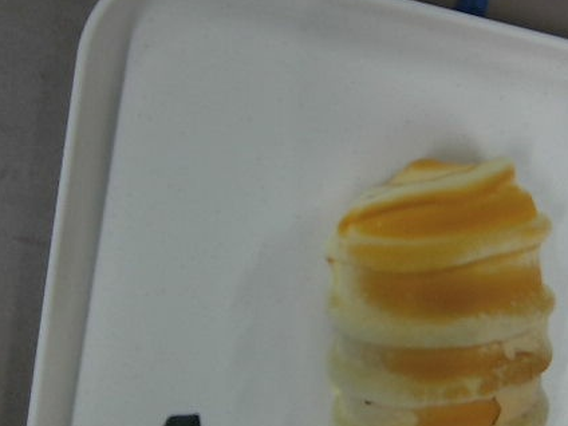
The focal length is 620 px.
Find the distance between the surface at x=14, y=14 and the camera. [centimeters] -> 18.1
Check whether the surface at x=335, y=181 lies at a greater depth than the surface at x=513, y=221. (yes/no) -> Yes.
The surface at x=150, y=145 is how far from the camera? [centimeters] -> 18.9
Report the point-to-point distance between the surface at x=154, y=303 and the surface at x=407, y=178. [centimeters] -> 8.9
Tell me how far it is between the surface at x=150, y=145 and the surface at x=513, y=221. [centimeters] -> 10.7
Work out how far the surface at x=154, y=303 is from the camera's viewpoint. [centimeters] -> 20.1
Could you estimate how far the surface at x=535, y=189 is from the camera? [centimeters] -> 19.5
